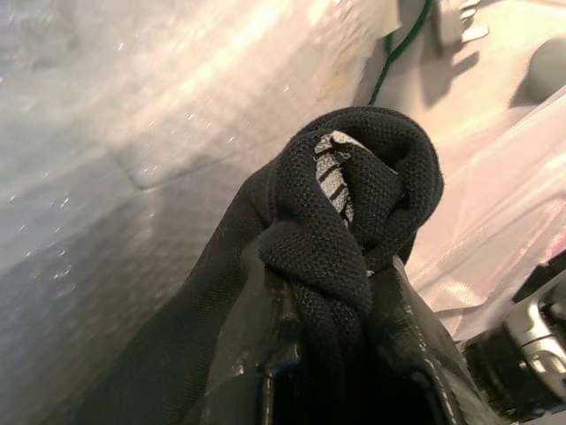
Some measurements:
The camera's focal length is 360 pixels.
Between the black garment near (x=353, y=230) and point (x=305, y=320), the distance is 2.1cm.
Between point (x=85, y=319) and point (x=12, y=160), the distance is 7.9cm.
Between point (x=275, y=172) and point (x=236, y=274), the distance is 3.7cm.
